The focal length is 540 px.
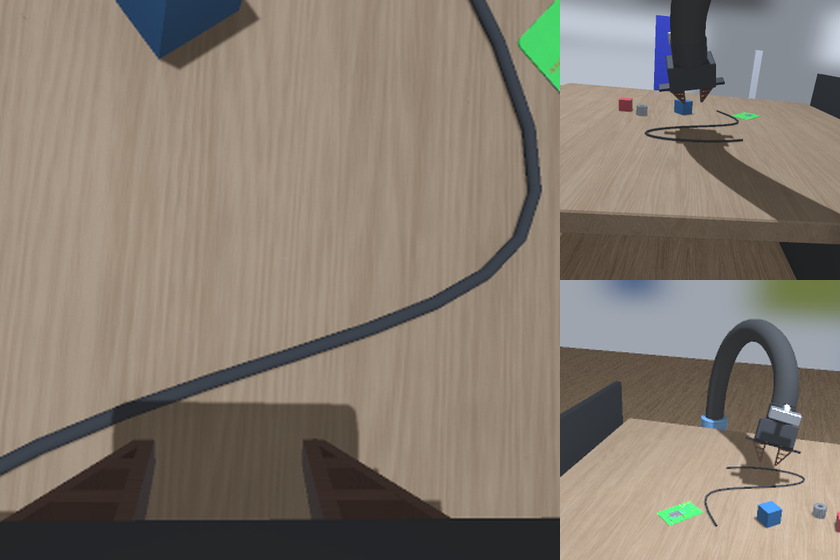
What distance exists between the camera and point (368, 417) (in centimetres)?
19.1

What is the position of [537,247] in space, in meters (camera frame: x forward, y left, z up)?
(0.220, -0.100, 0.012)

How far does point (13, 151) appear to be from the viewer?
16.9 cm

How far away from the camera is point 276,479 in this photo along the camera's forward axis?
179 mm

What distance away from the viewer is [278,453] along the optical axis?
18.0 centimetres

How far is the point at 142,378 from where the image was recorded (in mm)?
171

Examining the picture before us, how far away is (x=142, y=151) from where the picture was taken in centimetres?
18.0

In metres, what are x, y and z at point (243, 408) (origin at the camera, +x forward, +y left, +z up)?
(0.179, 0.012, -0.043)

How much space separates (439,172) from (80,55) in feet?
0.443

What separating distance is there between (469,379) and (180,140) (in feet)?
0.445

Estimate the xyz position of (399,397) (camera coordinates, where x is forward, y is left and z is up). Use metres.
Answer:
(0.195, -0.042, -0.042)

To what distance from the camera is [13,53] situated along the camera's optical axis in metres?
0.173

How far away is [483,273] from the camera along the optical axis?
20.6 cm

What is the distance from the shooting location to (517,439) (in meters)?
0.206
